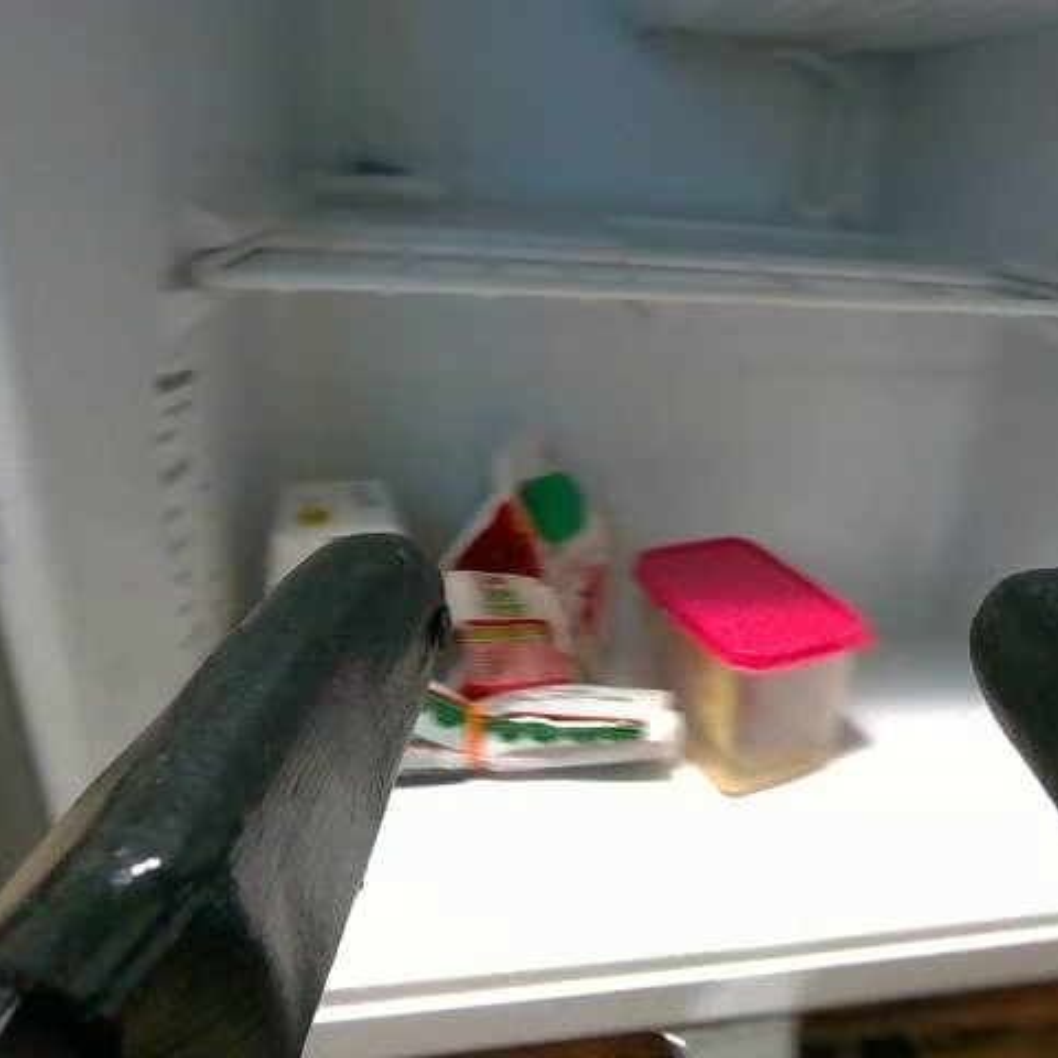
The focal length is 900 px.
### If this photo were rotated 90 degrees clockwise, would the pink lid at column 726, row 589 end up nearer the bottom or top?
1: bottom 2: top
1: bottom

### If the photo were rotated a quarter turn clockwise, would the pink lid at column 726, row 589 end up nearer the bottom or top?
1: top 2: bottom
2: bottom

